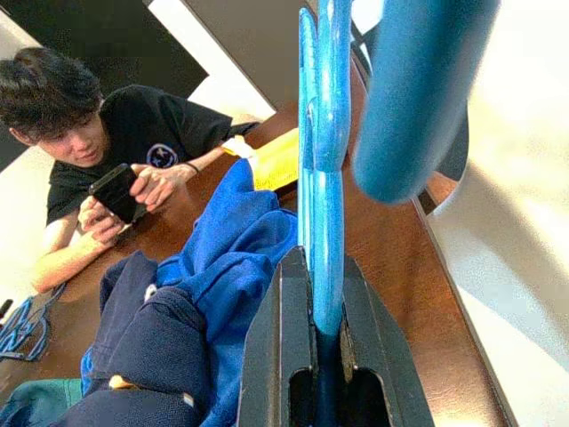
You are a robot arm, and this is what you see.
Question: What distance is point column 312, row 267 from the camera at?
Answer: Maybe 85mm.

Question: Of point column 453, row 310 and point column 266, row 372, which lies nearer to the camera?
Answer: Going with point column 266, row 372.

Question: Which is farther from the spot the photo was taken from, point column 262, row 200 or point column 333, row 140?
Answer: Point column 262, row 200 is deeper.

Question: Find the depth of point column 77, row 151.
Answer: Roughly 788mm from the viewpoint.

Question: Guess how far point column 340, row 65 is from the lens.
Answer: Estimated at 75mm.

